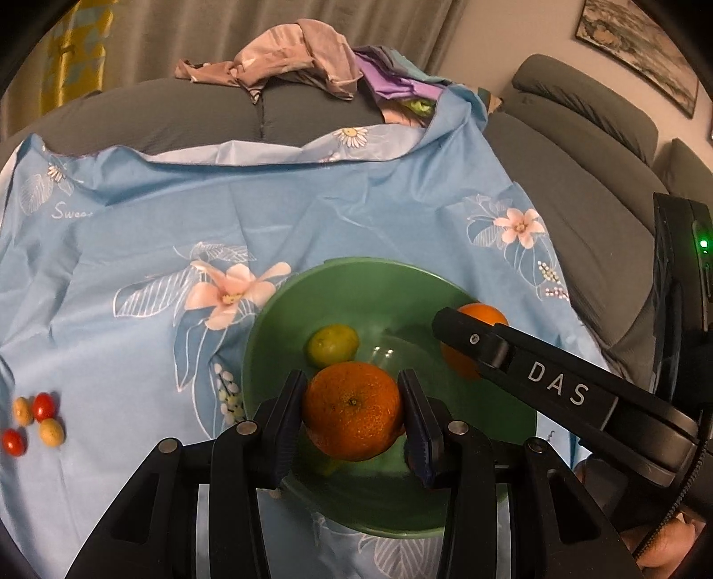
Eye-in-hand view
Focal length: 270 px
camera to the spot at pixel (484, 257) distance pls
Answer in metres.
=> 0.470 meters
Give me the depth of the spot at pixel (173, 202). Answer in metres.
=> 0.335 meters
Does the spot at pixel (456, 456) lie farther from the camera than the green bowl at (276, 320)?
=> no
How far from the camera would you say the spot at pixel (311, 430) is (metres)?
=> 0.096 meters
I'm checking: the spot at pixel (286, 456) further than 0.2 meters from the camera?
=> no
